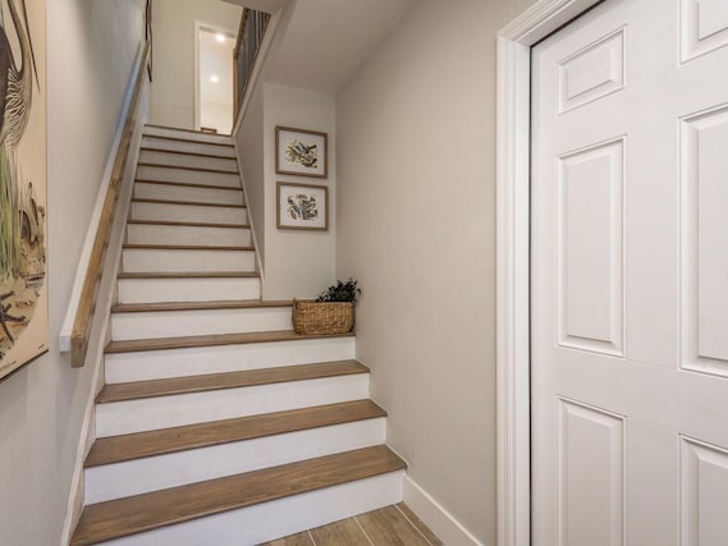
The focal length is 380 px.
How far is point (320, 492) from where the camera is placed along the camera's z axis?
1.72 m

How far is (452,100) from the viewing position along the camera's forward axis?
5.14 ft

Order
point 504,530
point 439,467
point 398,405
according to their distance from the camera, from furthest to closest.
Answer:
point 398,405 > point 439,467 > point 504,530

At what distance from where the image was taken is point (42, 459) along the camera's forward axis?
44.1 inches

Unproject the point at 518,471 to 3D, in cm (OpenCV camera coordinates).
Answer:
(52, 67, 128)

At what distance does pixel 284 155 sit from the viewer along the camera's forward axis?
2.68 m

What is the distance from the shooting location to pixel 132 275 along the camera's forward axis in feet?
7.99

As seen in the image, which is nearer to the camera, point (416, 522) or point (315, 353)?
point (416, 522)

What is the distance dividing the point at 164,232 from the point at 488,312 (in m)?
2.55

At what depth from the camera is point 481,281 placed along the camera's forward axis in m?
1.42

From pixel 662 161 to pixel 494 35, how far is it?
74 cm

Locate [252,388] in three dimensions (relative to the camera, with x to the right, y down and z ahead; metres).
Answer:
(-0.58, 0.60, 2.00)

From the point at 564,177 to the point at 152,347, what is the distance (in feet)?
6.71

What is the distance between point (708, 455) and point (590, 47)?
111 centimetres

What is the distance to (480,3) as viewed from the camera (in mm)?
1411

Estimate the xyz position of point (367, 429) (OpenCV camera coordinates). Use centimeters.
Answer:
(2, 84, 206)

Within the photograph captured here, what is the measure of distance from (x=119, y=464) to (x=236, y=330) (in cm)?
97

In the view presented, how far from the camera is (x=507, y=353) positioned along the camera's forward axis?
51.1 inches

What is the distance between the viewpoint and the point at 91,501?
5.08 ft

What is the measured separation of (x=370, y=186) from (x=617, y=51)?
1.41 m

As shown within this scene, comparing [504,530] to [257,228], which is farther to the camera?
[257,228]

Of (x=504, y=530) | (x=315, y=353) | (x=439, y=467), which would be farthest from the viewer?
(x=315, y=353)

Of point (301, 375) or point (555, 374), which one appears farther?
point (301, 375)
